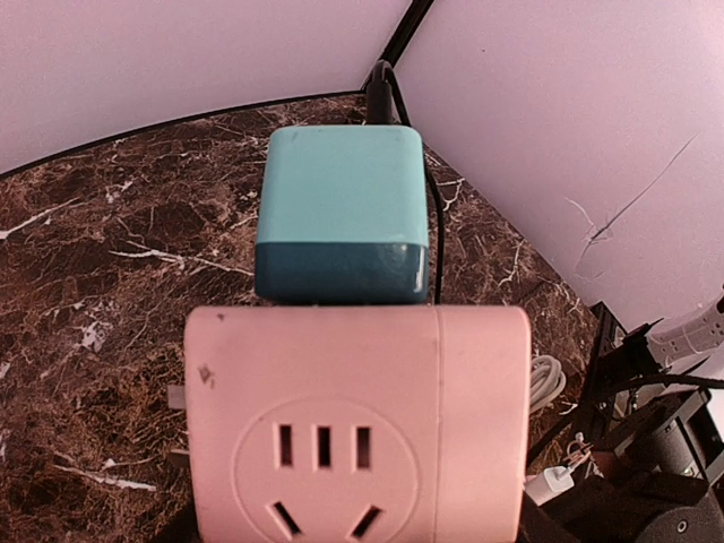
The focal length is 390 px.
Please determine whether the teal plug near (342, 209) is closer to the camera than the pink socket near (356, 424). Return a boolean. false
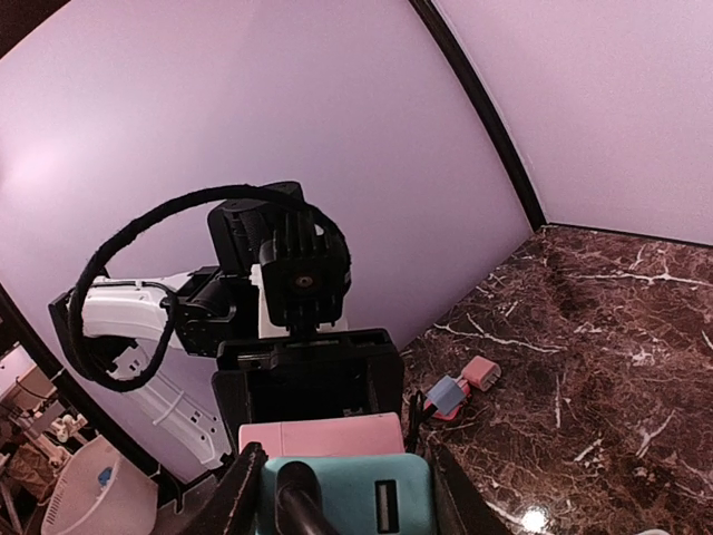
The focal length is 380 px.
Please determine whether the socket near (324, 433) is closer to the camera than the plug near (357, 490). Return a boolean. false
